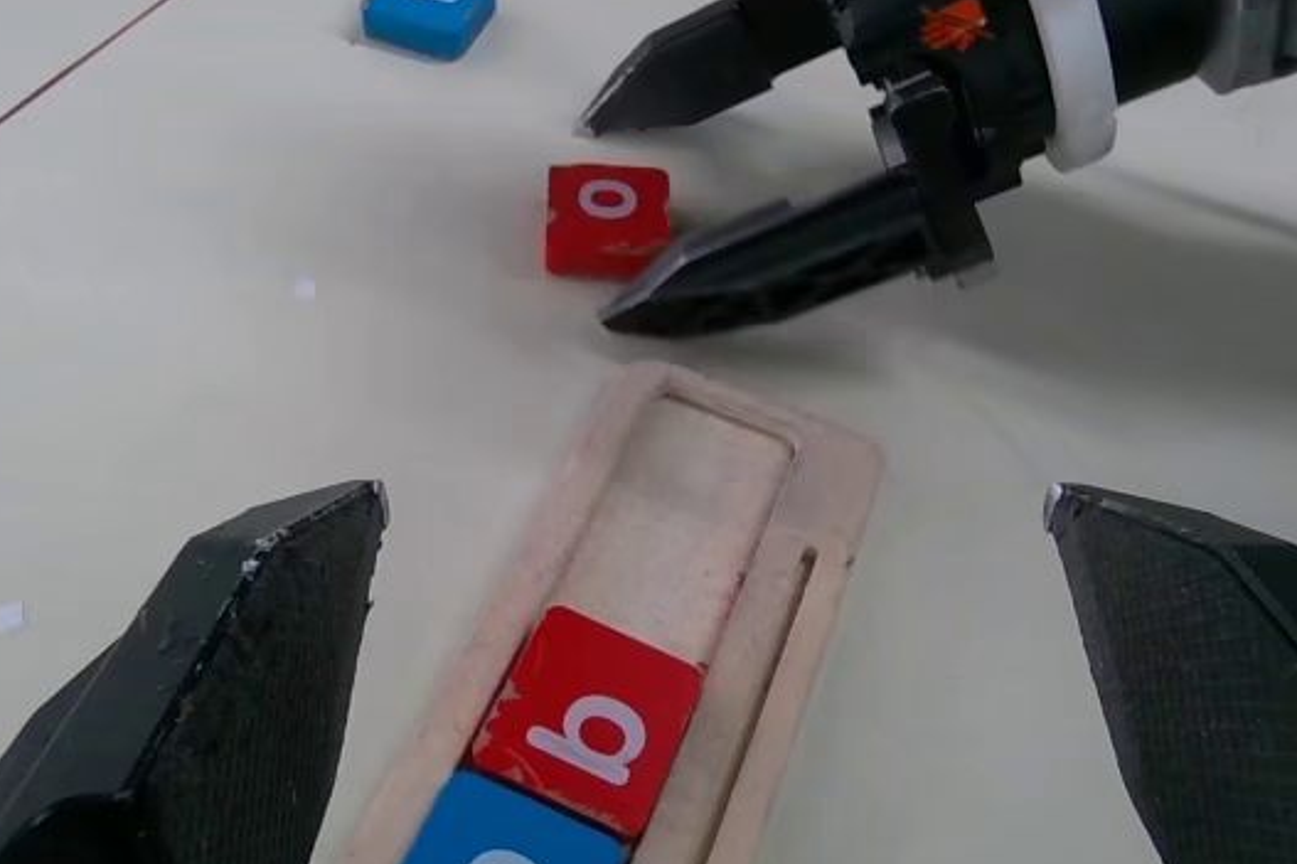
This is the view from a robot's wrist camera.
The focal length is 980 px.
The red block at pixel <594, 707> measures 3.1 centimeters across.
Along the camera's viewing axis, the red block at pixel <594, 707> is 16.6 centimeters out.
